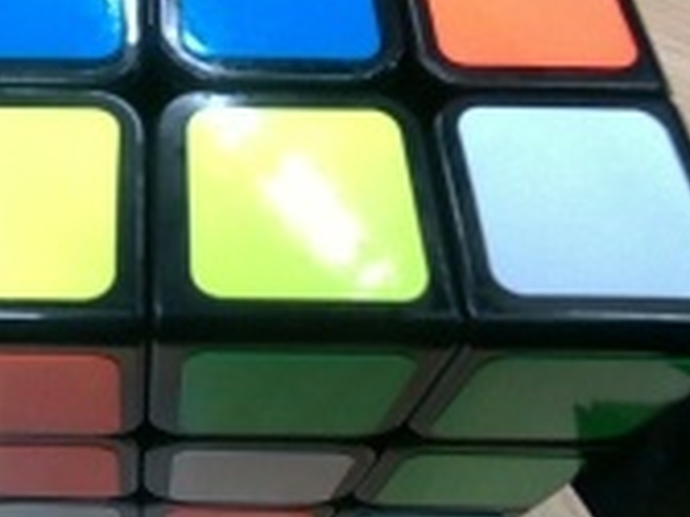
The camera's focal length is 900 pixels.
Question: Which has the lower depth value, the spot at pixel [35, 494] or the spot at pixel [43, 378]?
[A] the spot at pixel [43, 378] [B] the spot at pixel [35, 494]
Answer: [A] the spot at pixel [43, 378]

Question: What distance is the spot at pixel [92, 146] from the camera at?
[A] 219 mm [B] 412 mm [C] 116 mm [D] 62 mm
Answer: [D] 62 mm

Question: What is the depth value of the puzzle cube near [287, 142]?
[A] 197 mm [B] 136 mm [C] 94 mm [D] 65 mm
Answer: [D] 65 mm

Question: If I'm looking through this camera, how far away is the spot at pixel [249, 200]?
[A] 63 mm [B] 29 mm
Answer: [A] 63 mm

